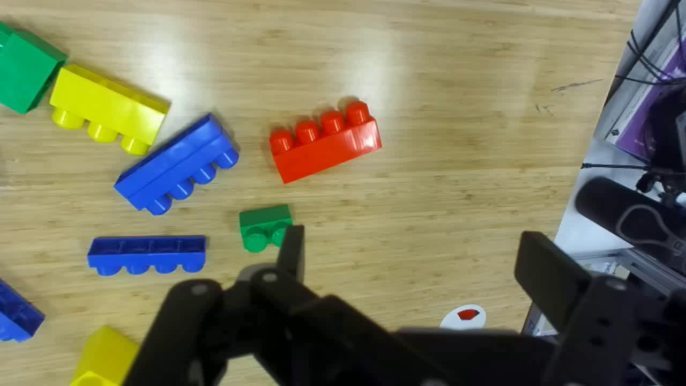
Prompt: From this vantage point, how far off is the surface at (x=236, y=205)? Roughly is fine.
Response: 500 millimeters.

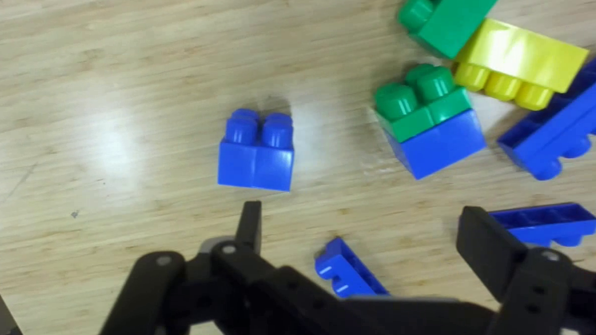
Prompt: From this vantage point, how far off is the surface at (x=584, y=242)? Roughly is fine.
Response: 418 millimeters.

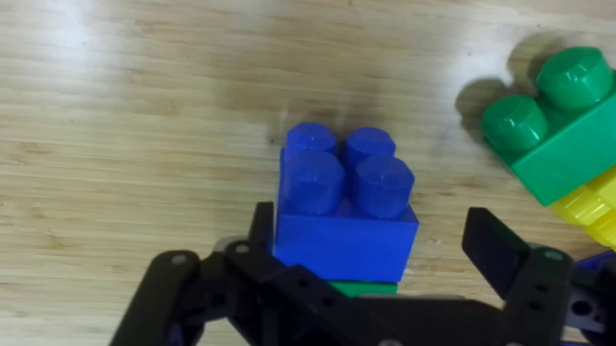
Prompt: From this vantage point, how far off is the surface at (x=234, y=302)? Roughly is fine.
Response: 115 millimeters.

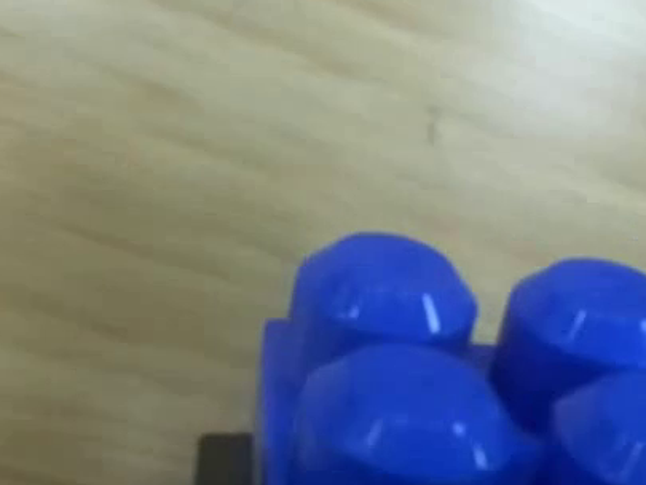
Prompt: From this vantage point, how far off is the studded blue brick at (x=407, y=461)? Roughly is fine.
Response: 127 millimeters.

